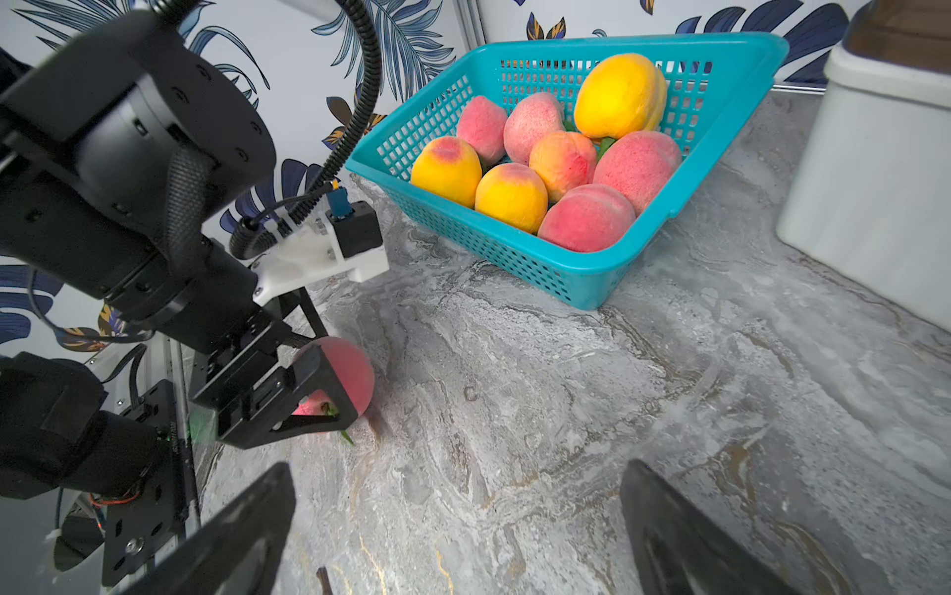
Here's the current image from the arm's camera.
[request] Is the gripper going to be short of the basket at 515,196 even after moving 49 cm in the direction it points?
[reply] no
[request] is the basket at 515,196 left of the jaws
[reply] no
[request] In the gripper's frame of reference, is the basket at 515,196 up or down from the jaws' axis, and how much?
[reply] up: 2.4 cm
